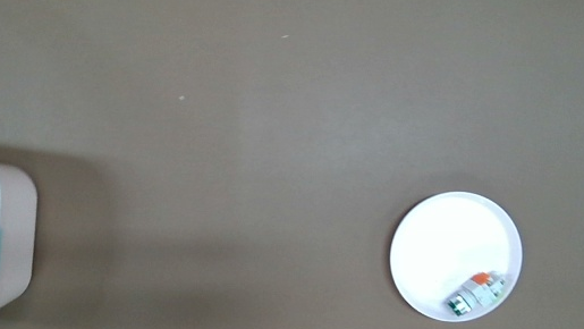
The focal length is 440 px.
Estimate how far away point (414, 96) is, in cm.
61.3
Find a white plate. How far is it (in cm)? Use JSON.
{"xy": [457, 234], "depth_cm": 62.3}
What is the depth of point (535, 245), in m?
0.63
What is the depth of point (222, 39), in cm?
61.0
